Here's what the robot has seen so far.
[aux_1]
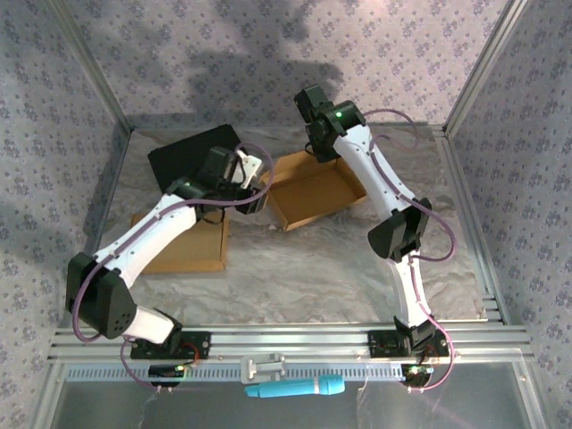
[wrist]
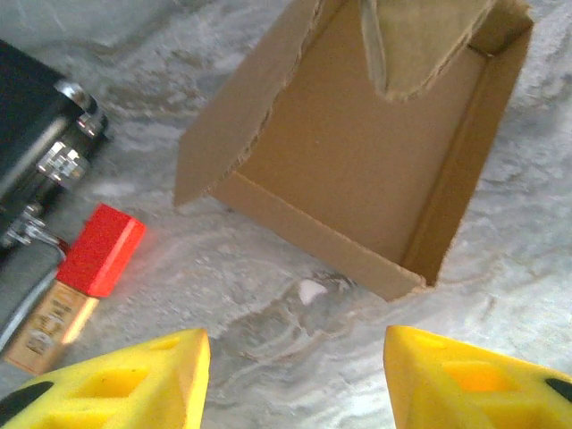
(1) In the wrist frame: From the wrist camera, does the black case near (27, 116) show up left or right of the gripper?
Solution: left
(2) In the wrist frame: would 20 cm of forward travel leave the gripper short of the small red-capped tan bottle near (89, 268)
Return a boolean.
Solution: false
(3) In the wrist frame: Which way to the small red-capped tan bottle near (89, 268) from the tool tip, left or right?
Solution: left
